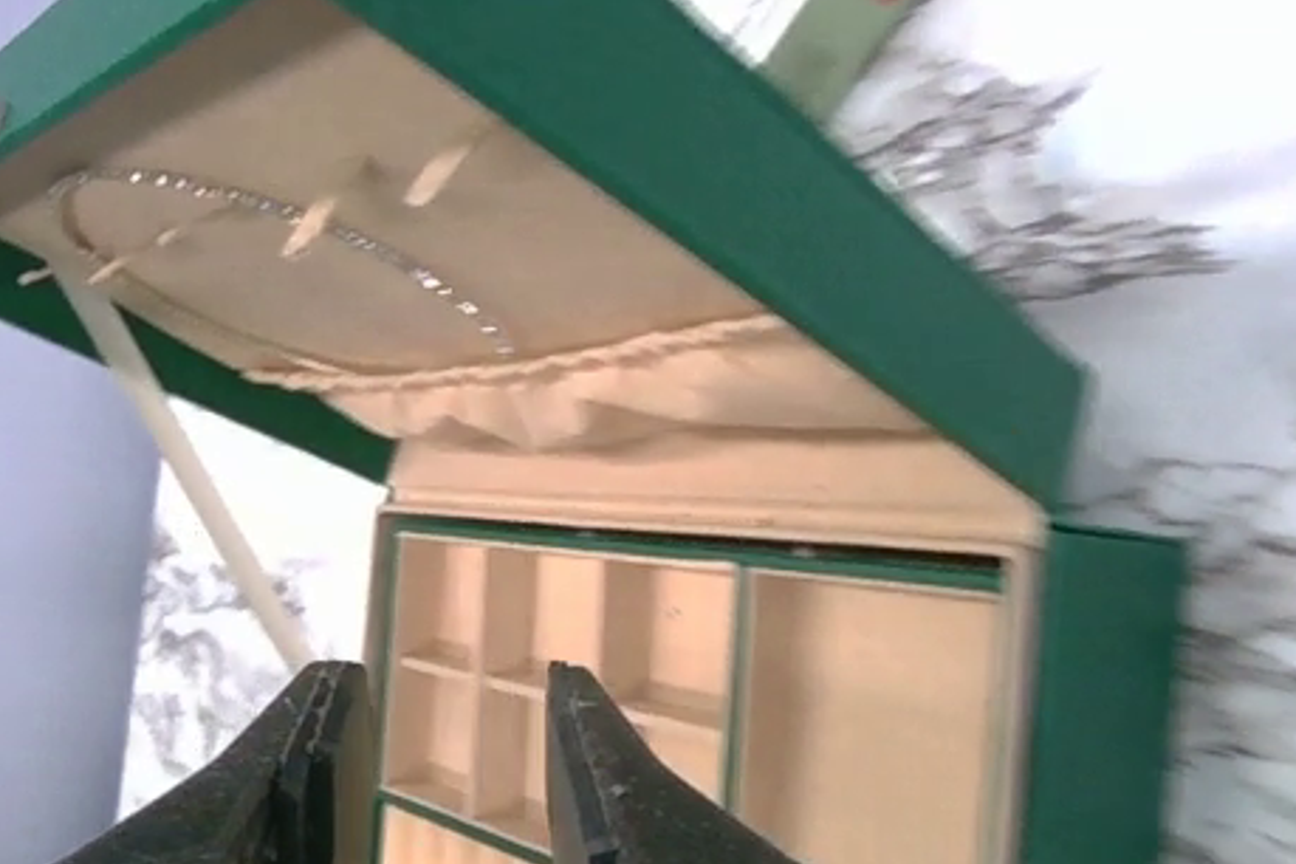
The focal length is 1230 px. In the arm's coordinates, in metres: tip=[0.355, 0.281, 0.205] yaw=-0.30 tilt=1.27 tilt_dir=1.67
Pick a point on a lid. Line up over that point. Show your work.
Lid: pixel (444, 201)
Where the gripper would land: (1013, 718)
Error right in the picture ~ -0.035 m
Error up in the picture ~ 0.086 m
Picture right, in the arm's axes = (cos(yaw), sin(yaw)) = (cos(-0.30), sin(-0.30)) = (0.955, -0.296)
Picture up, in the arm's axes = (-sin(yaw), cos(yaw)) = (0.296, 0.955)
Move = error right * picture right + error up * picture up = -0.035 * (0.955, -0.296) + 0.086 * (0.296, 0.955) = (-0.008, 0.092) m
Goal = tip + move = (0.355, 0.281) + (-0.008, 0.092) = (0.347, 0.373) m
Distance to move = sqrt((-0.008)**2 + 0.092**2) = 0.092 m
Lined up already (within 0.02 m)? 0.092 >= 0.02, so no
